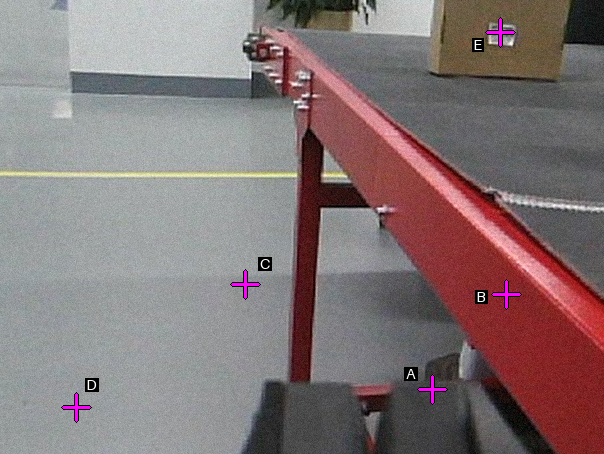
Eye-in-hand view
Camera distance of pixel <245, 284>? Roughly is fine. 2368mm
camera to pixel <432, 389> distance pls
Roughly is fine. 115mm
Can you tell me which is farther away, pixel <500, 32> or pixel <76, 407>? pixel <76, 407>
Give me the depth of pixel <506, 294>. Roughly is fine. 614mm
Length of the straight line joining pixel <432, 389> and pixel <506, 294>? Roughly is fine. 518mm
